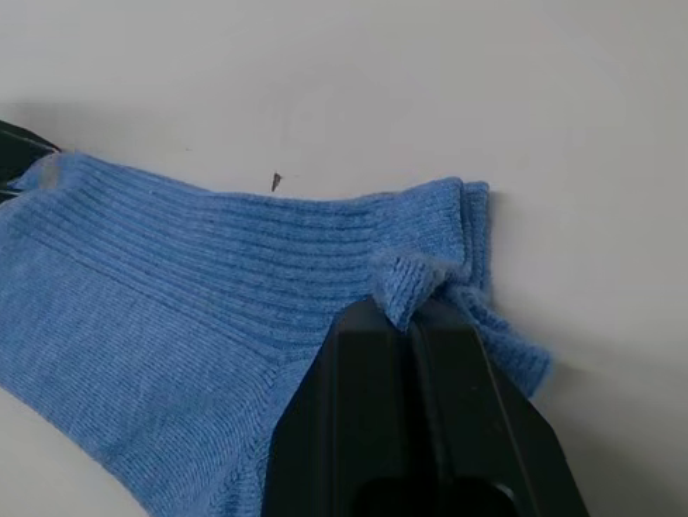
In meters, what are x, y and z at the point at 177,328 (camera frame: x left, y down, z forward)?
(0.042, 0.018, 0.138)

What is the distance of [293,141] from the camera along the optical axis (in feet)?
0.575

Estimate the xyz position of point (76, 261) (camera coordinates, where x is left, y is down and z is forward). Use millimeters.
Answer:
(84, 1, 171)

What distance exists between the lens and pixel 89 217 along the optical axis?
0.177 meters

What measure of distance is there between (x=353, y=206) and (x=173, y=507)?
0.076m

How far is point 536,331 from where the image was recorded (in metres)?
0.110

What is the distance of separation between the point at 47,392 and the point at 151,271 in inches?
1.72

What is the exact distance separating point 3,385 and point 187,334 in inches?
2.91

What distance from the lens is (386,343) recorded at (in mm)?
73

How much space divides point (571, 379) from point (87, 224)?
149 millimetres

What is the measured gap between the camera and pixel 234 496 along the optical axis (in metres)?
0.106

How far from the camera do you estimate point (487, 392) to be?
0.217ft

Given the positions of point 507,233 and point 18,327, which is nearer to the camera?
point 507,233

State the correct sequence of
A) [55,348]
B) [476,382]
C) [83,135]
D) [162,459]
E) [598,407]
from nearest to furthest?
[476,382] < [598,407] < [162,459] < [55,348] < [83,135]

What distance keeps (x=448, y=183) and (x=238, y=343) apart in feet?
0.194

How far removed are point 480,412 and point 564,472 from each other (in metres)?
0.011

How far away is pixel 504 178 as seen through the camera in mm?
131

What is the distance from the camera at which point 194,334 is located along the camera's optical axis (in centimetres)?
13.4

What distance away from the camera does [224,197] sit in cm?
15.2

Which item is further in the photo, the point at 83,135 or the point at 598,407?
the point at 83,135

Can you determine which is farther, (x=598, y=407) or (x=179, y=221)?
(x=179, y=221)

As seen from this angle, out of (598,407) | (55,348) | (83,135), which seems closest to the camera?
(598,407)

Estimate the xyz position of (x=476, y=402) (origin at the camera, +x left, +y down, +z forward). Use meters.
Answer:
(-0.016, 0.017, 0.065)
